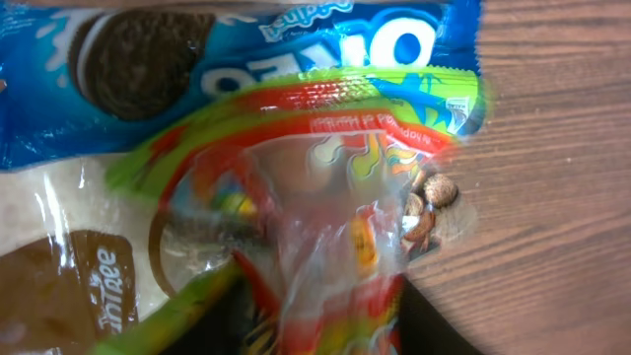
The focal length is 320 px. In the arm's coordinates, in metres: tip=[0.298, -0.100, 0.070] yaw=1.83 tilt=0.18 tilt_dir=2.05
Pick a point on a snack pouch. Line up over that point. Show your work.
Snack pouch: pixel (110, 72)
Spot straight below the gripper: (288, 180)
Offset right in the picture ≈ -0.059 m
Offset up in the picture ≈ 0.058 m
Picture right, in the arm's axes = (cos(yaw), sin(yaw)) = (cos(1.83), sin(1.83)) = (-0.256, 0.967)
Picture up, in the arm's axes = (-sin(yaw), cos(yaw)) = (-0.967, -0.256)
Move = offset right × picture right + offset up × picture up = -0.059 × (-0.256, 0.967) + 0.058 × (-0.967, -0.256) = (-0.041, -0.072) m
Goal = tip + move = (0.298, -0.100) + (-0.041, -0.072) = (0.257, -0.172) m
Length of the move = √((-0.041)² + (-0.072)²) = 0.083 m
Lined up already (within 0.02 m)? 0.083 ≥ 0.02, so no
